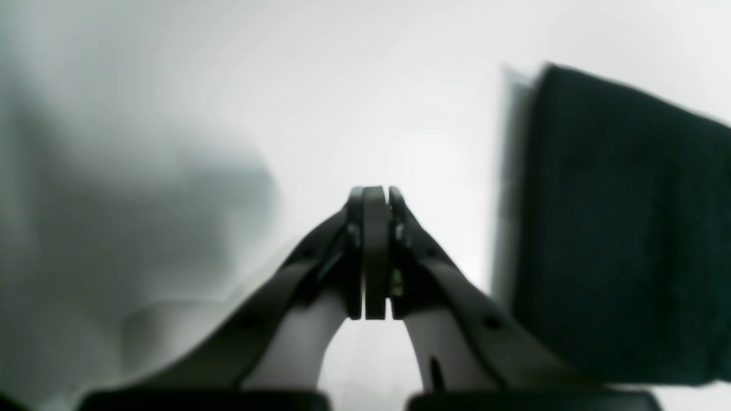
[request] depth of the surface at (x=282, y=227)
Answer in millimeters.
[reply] 183
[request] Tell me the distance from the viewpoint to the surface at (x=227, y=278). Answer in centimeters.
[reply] 17.8
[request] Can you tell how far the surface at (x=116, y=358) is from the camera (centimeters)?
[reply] 16.9
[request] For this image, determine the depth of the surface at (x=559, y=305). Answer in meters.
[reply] 0.189
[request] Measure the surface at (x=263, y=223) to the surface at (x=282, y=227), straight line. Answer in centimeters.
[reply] 1.2
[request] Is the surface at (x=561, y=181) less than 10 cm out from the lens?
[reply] Nope
